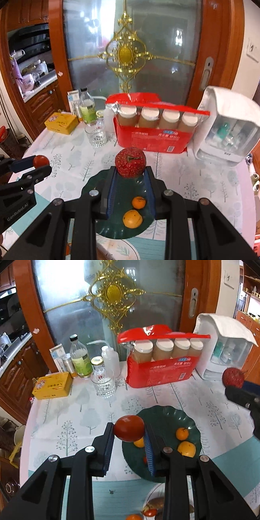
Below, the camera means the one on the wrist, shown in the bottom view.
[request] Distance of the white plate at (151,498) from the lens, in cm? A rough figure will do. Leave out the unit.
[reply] 23
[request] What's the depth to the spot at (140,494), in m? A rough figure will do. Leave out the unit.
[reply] 0.25
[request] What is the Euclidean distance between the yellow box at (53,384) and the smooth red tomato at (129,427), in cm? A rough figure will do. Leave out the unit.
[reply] 47
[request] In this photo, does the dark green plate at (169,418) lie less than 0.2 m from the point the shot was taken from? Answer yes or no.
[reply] No
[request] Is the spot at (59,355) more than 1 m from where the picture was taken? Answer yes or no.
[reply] No
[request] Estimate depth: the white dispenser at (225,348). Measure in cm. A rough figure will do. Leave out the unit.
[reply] 39
